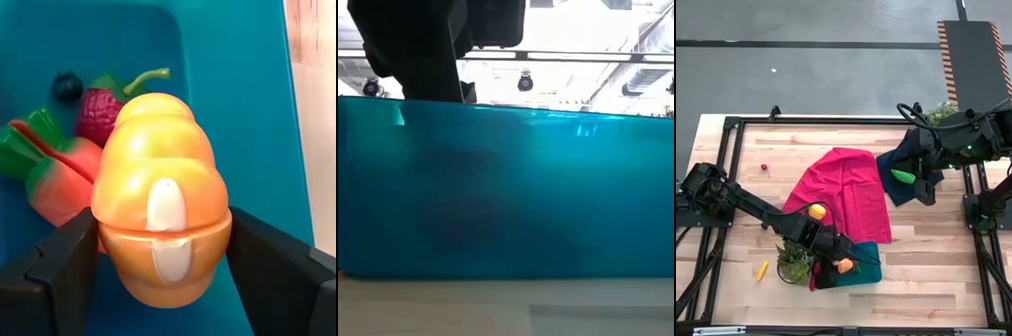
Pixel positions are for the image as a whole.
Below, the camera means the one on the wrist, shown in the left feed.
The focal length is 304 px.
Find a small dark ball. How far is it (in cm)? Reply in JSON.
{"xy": [66, 87], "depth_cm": 14.9}
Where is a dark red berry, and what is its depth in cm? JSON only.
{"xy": [100, 111], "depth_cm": 13.3}
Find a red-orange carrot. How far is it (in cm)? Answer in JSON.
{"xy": [58, 172], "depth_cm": 11.8}
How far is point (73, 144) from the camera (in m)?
0.12
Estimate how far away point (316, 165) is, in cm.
21.3
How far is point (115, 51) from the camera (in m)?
0.17
